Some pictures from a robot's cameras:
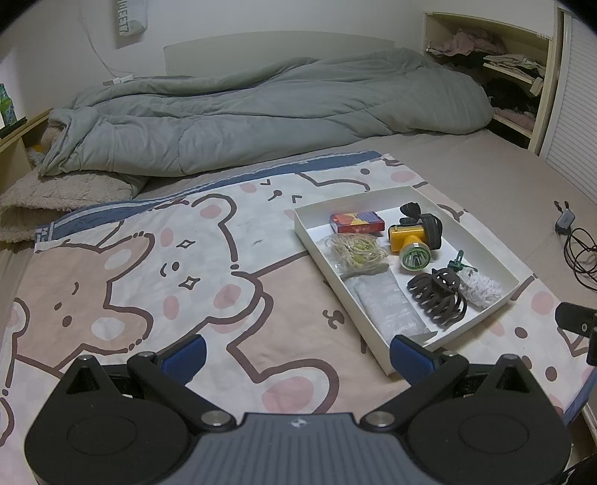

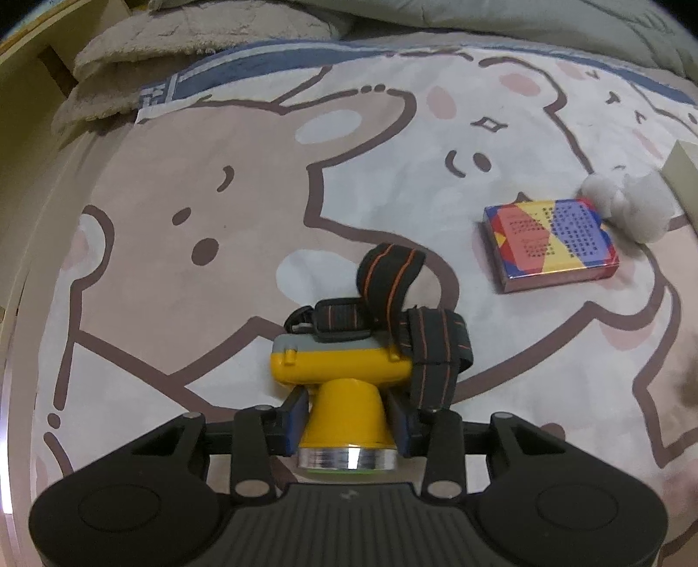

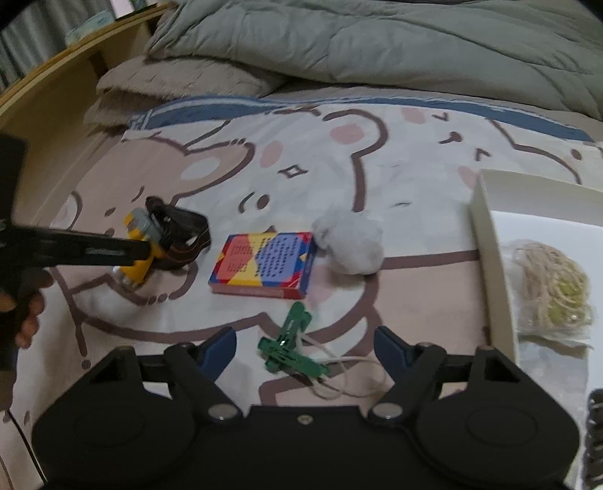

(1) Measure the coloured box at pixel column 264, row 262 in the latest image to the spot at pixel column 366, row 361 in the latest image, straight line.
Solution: 12.0 centimetres
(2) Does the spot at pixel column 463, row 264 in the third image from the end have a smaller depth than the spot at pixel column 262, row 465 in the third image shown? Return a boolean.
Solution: False
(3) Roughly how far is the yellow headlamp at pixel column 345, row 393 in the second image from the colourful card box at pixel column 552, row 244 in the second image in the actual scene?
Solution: 16.2 centimetres
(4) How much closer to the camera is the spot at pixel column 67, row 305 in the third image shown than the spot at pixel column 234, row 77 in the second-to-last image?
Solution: 5.3 centimetres
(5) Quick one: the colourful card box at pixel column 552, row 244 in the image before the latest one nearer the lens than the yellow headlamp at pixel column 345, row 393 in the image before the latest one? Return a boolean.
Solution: False
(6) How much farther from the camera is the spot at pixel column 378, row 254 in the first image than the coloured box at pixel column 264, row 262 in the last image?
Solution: 18.7 centimetres
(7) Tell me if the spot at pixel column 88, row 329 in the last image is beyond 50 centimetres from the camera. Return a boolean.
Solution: False
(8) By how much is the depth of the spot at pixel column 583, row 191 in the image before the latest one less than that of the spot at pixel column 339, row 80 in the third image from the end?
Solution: 72.8 centimetres
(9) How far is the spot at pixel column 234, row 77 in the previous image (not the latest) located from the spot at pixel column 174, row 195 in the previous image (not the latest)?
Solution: 20.0 centimetres
